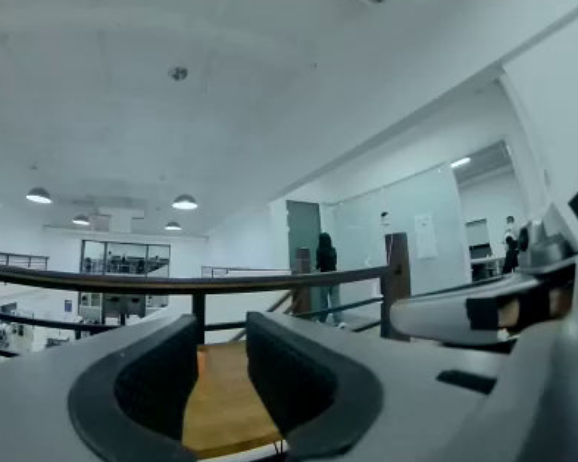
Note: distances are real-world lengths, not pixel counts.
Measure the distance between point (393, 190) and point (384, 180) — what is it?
0.234 metres

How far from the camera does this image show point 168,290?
0.811m

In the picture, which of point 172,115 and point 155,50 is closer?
point 155,50

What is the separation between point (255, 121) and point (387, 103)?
2.111m

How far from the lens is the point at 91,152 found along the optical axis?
2.778 metres

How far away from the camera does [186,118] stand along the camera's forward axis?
283.8 centimetres

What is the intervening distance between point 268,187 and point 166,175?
7.720ft

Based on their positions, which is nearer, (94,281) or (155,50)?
(94,281)

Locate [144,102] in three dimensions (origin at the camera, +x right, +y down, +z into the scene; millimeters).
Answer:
(-1888, -1791, 2288)

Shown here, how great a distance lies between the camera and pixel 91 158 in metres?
2.907

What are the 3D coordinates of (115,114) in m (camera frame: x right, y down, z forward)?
(-2.417, -1.714, 2.269)

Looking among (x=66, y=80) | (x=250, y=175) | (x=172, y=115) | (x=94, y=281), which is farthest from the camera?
(x=250, y=175)

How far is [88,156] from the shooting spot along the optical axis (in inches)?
111.97

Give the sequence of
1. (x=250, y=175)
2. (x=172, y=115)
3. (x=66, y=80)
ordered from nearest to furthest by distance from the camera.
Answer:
(x=66, y=80) < (x=172, y=115) < (x=250, y=175)

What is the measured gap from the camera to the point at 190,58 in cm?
190.9

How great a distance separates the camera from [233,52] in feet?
6.522

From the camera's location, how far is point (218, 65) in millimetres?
2114

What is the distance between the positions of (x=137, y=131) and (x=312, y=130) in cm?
271.5

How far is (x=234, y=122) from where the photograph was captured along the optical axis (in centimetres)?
321.2

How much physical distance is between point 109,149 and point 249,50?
2950 mm

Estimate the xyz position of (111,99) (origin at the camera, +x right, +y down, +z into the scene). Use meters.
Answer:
(-2.285, -1.792, 2.012)

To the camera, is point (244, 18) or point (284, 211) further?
point (284, 211)

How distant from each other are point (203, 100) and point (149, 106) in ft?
2.625
